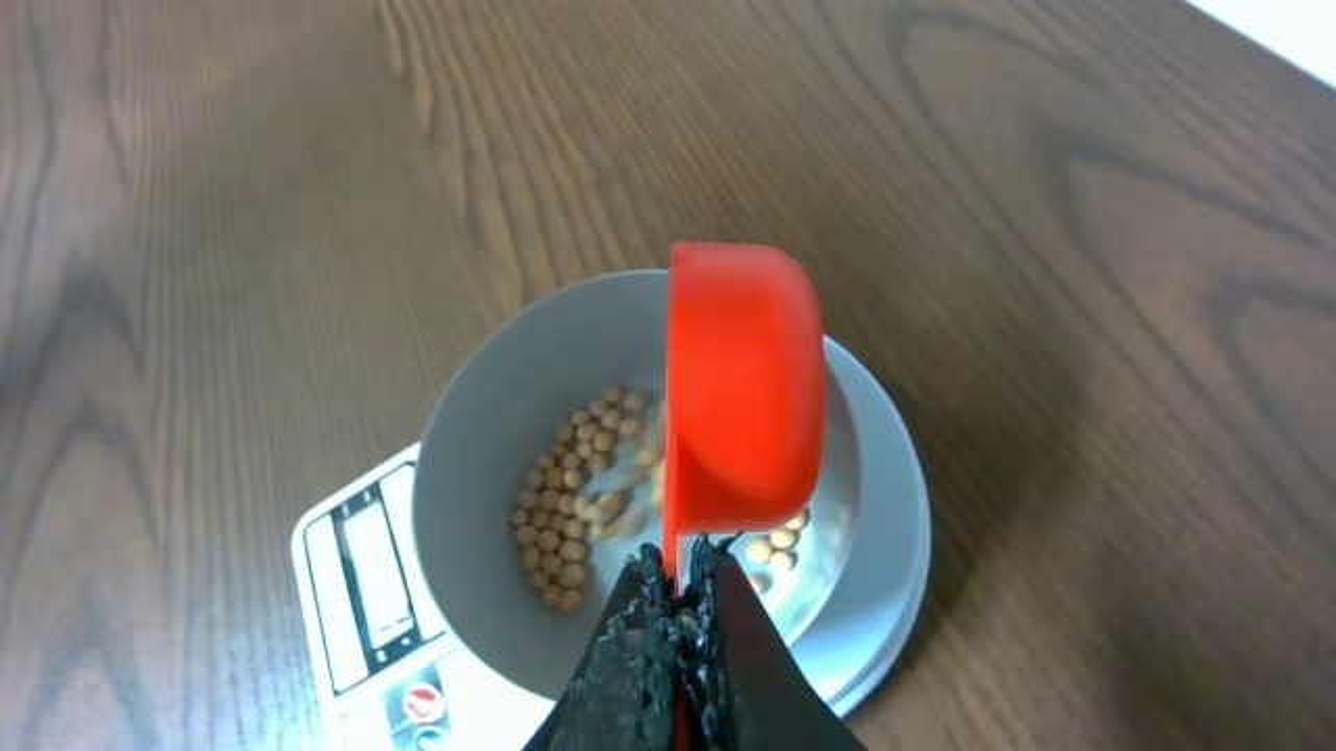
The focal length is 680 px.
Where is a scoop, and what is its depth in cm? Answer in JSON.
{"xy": [744, 426], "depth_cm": 10.7}
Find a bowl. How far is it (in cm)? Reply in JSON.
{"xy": [581, 343], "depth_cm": 21.9}
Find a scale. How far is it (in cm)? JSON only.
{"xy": [410, 695], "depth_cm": 22.5}
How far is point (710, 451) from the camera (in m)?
0.11
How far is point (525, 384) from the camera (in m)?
0.22
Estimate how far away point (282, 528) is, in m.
0.28
